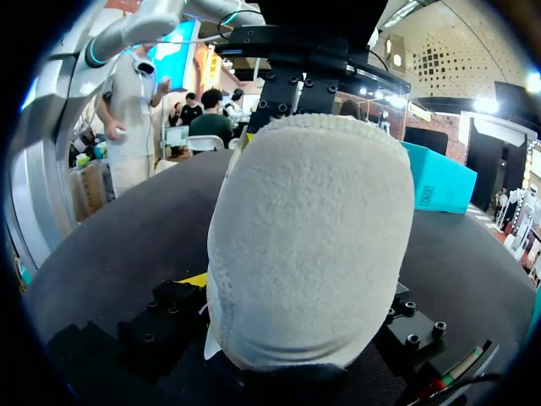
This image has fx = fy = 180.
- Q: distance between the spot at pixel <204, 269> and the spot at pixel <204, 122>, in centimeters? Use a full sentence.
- The segment joining the spot at pixel <204, 269> and the spot at pixel <204, 122> has a length of 172.9 centimeters.
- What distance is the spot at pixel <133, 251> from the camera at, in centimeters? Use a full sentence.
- Along the camera's viewing axis, the spot at pixel <133, 251> is 14.5 centimeters out.
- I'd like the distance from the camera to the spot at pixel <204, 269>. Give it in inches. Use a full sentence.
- The distance between the lens and the spot at pixel <204, 269> is 5.8 inches.
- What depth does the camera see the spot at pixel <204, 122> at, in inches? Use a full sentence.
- In camera coordinates, the spot at pixel <204, 122> has a depth of 57.6 inches.
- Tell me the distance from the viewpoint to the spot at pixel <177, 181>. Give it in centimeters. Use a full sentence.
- The z-distance from the camera to the spot at pixel <177, 181> is 35.8 centimeters.
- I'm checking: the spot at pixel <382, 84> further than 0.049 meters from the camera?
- yes
